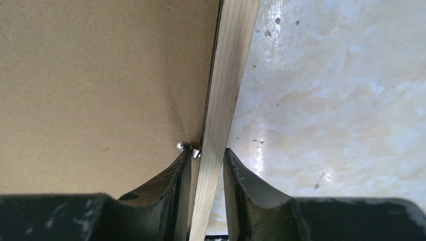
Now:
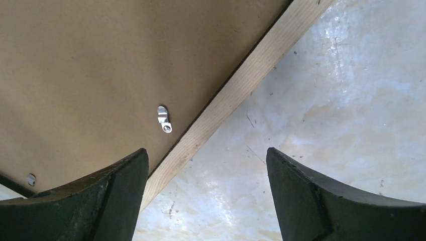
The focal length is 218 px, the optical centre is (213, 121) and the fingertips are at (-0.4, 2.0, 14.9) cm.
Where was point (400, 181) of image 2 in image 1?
[336, 174]
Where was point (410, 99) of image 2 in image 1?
[377, 103]
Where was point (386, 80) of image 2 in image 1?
[367, 79]
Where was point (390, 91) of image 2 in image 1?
[366, 91]
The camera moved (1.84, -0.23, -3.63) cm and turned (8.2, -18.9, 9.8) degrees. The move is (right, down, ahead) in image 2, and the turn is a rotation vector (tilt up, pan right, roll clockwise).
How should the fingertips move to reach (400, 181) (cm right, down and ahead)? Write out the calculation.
Same point in image 1: (336, 174)
Lens distortion: small
Corrected for the turn = (336, 174) rotated by (-8.2, 18.9, -9.8) degrees = (483, 194)
Disparity in x = 483 - 400 = 83 px
Pixels from centre = 483 - 213 = 270 px
Depth = (focal length * move right - pixels from centre * move ahead) / disparity = (218 * 1.84 - 270 * (-3.63)) / 83 = (401.12 - (-980.1)) / 83 = 1381.22 / 83 = 16.6 cm
Right of the camera: about 14.5 cm
Down from the camera: about 4.6 cm
Offset = (right, down, depth) - fingertips = (14.5, 4.6, 16.6) - (-0.4, 2.0, 14.9) = (14.9, 2.6, 1.7) cm
Is that point where the fingertips would close? no
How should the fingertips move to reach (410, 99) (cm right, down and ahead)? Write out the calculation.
Same point in image 1: (377, 103)
Lens distortion: small
Corrected for the turn = (377, 103) rotated by (-8.2, 18.9, -9.8) degrees = (524, 87)
Disparity in x = 524 - 410 = 114 px
Pixels from centre = 524 - 213 = 311 px
Depth = (focal length * move right - pixels from centre * move ahead) / disparity = (218 * 1.84 - 311 * (-3.63)) / 114 = (401.12 - (-1128.93)) / 114 = 1530.05 / 114 = 13.4 cm
Right of the camera: about 12.3 cm
Down from the camera: about -1.4 cm
Offset = (right, down, depth) - fingertips = (12.3, -1.4, 13.4) - (-0.4, 2.0, 14.9) = (12.7, -3.4, -1.5) cm
Is that point where the fingertips would close? no
